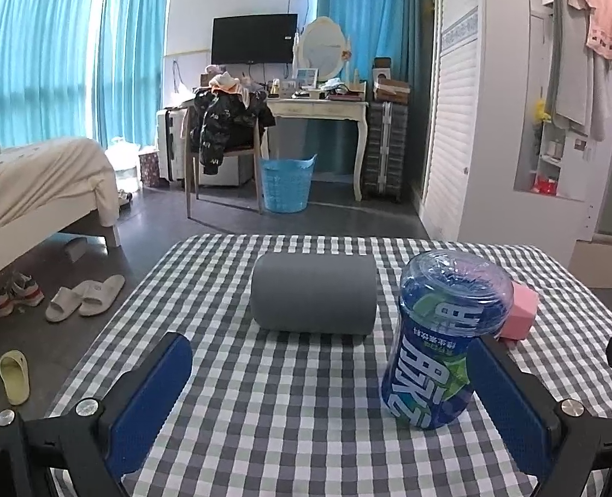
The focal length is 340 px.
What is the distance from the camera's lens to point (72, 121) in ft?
8.68

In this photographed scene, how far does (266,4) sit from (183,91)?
1.07 m

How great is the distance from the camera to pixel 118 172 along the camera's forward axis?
7.942 feet

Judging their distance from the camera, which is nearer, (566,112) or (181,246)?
(181,246)

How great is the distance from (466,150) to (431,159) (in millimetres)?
730

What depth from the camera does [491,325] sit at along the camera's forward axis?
0.16 meters

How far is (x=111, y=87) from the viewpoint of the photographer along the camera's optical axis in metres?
2.83

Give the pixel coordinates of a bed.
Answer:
(2, 195)

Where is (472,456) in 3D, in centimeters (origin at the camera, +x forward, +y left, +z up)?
(16.9, -10.6, -13.8)

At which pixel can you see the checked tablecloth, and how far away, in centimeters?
[297, 441], 19.2 centimeters

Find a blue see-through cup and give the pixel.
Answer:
(445,337)

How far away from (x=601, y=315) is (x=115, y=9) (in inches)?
164.68

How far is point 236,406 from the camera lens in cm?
21.7

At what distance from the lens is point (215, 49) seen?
2423mm

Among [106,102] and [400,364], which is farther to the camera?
[106,102]

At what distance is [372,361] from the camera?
0.860ft

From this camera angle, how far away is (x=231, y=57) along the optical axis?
7.993 ft

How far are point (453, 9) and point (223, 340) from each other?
5.947 ft

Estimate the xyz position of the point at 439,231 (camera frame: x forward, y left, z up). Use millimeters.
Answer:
(1565, -652, 83)

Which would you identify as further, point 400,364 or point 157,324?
point 157,324

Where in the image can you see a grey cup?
(313, 294)
